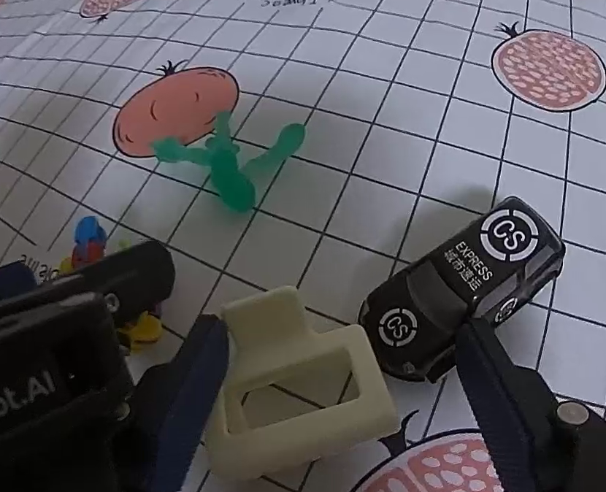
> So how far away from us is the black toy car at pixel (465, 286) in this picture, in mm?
122 mm
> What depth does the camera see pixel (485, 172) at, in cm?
17.1 cm
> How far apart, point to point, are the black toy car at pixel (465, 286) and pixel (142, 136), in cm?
17.1 cm
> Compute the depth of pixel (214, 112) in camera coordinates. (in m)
0.211 m
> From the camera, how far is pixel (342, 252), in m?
0.164 m
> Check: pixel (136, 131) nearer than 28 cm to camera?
yep
